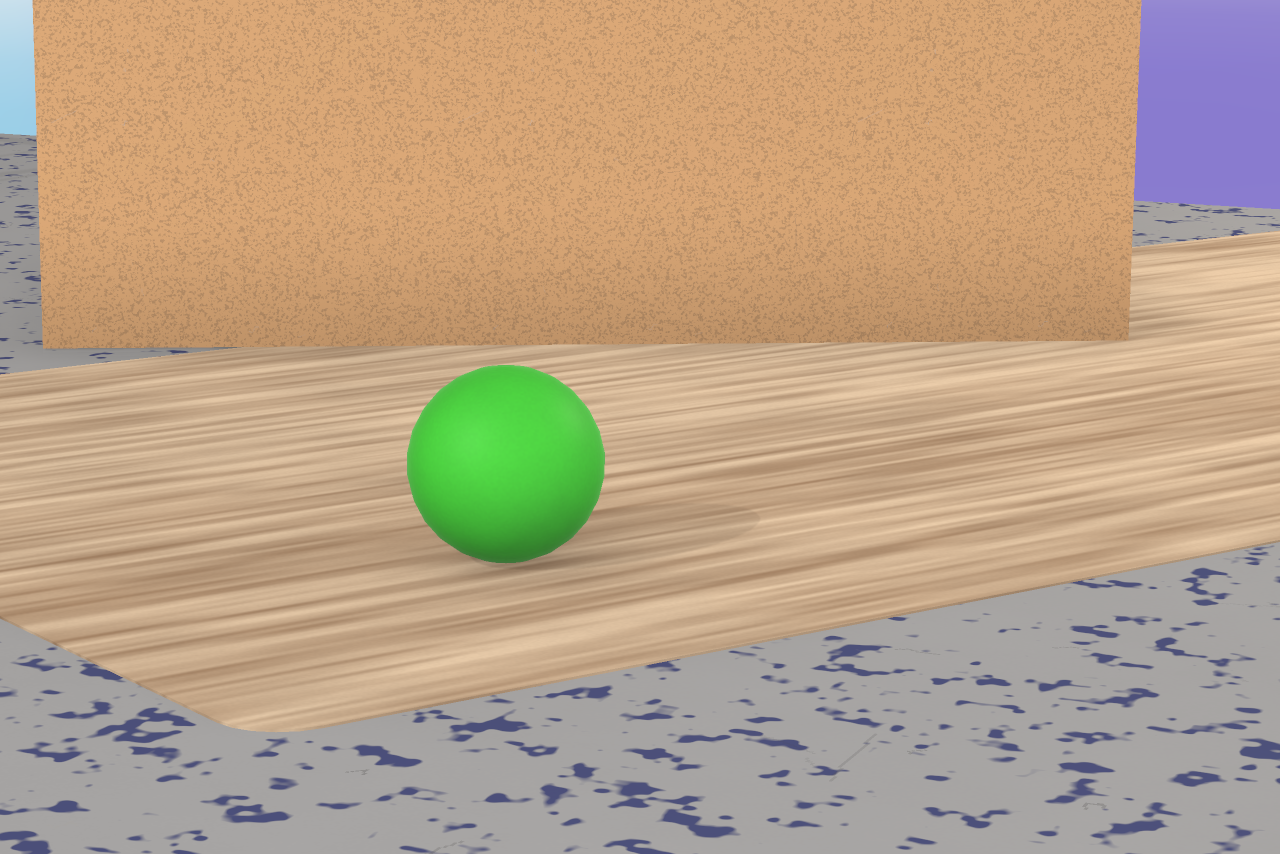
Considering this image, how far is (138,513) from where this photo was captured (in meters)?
0.683

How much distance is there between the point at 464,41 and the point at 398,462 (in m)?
0.175

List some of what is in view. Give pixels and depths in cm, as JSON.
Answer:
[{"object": "ball", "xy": [505, 463], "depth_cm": 62.2}]

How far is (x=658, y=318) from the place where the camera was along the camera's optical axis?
2.917 ft

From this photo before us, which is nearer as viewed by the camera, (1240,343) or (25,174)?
(1240,343)

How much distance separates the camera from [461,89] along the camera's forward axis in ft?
2.861

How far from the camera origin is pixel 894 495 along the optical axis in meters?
0.706

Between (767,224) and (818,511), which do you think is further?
(767,224)

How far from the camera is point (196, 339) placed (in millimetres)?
880

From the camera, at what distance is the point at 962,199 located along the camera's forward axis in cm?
89.0

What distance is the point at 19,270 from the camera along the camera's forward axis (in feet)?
3.330

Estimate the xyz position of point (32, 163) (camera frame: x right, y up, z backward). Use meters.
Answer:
(-0.243, 0.105, -1.289)

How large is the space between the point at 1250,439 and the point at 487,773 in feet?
1.029

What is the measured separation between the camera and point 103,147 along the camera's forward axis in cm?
86.7

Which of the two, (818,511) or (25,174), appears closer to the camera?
(818,511)

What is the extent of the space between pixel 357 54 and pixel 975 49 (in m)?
0.168

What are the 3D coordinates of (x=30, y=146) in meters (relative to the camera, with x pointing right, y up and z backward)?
(-0.255, 0.117, -1.346)

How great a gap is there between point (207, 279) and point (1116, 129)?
0.253 m
